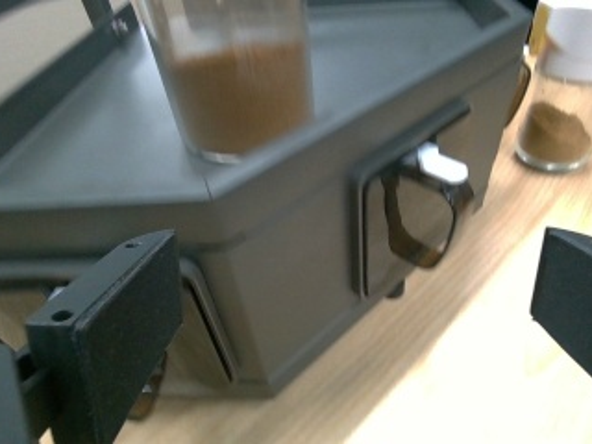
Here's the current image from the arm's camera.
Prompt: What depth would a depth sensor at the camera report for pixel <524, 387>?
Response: 19.0 cm.

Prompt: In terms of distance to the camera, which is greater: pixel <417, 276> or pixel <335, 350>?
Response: It would be pixel <417, 276>.

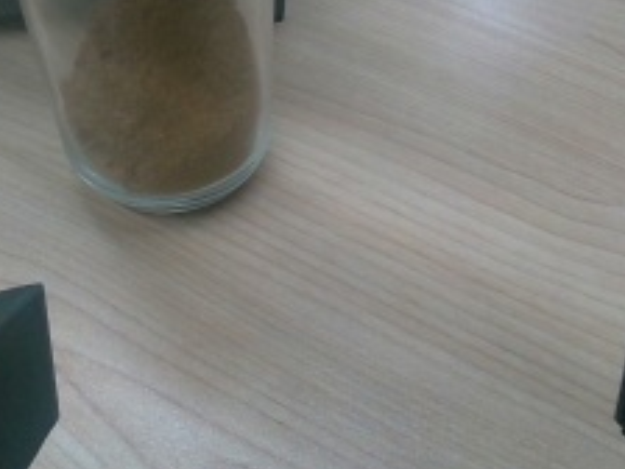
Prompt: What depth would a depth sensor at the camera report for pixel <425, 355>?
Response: 11.3 cm.

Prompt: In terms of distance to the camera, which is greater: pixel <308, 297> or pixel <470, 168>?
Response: It would be pixel <470, 168>.

